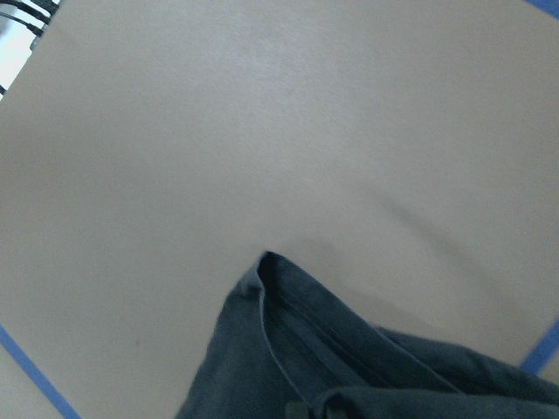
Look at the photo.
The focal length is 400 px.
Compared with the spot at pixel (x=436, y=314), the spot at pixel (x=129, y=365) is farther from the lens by 0.045 m.
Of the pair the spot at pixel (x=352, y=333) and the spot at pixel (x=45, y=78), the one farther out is the spot at pixel (x=45, y=78).
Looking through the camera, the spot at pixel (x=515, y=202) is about 0.241 m away.
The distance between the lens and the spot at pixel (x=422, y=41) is 0.262 m.
